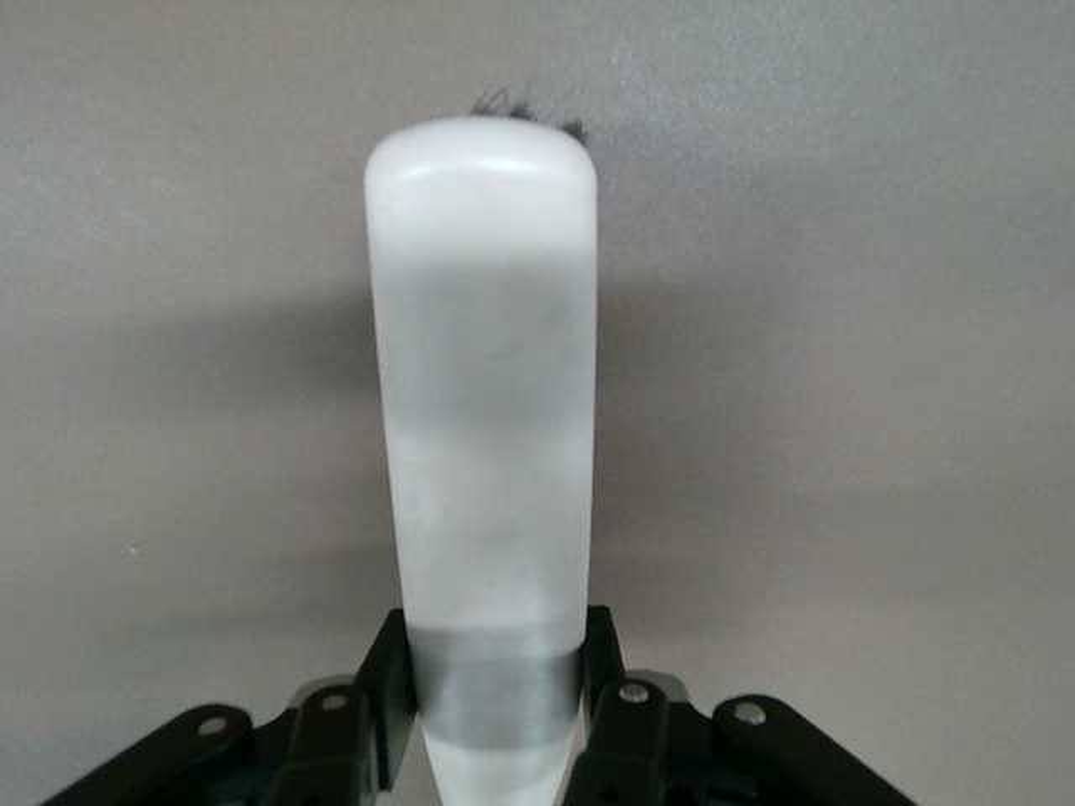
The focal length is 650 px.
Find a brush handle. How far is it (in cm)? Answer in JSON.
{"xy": [479, 202], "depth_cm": 10.7}
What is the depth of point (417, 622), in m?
0.135
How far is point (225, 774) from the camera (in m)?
0.103
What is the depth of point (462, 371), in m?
0.115
